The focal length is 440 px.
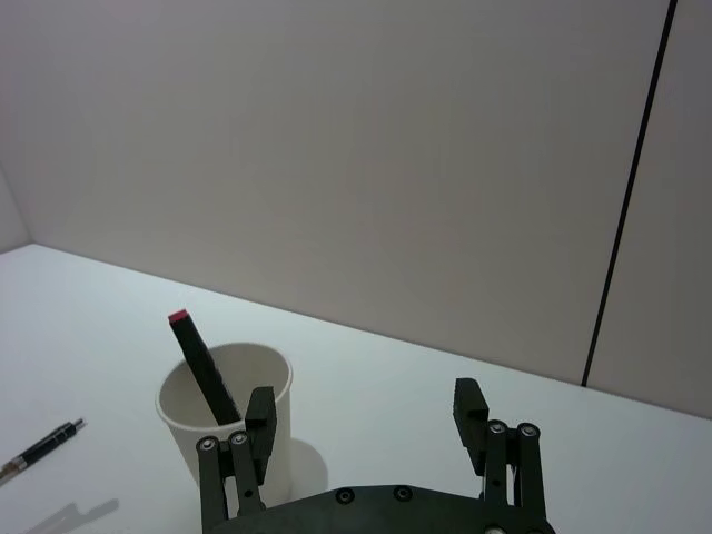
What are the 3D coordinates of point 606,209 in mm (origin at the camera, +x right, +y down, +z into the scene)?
(209, -48, 359)

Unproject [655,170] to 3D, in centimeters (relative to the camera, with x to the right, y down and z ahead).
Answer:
(23.1, -7.4, 33.1)

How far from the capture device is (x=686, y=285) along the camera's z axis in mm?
353

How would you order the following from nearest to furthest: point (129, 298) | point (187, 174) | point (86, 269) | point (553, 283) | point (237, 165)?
point (553, 283) → point (237, 165) → point (187, 174) → point (129, 298) → point (86, 269)

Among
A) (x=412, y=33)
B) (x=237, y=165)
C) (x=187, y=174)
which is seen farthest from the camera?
(x=187, y=174)

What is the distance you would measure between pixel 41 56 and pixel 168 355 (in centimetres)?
44.0

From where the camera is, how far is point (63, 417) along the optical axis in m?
0.428

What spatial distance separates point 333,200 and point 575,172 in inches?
9.33

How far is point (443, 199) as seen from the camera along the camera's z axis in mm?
421

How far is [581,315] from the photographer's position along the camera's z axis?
0.406 meters

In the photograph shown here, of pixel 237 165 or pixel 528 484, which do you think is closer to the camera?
pixel 528 484

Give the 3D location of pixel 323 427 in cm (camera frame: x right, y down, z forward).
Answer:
(-2.8, 14.8, 40.4)

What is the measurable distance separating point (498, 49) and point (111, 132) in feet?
1.652

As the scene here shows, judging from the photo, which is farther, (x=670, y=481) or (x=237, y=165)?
(x=237, y=165)

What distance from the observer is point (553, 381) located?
1.454 ft

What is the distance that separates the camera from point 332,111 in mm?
433

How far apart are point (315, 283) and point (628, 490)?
36.4 centimetres

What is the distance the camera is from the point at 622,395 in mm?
418

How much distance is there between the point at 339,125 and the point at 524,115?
17.4 cm

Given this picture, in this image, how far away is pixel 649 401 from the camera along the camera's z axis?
40.8cm

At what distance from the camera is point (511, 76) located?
0.351 m

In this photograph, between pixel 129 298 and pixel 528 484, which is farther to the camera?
pixel 129 298
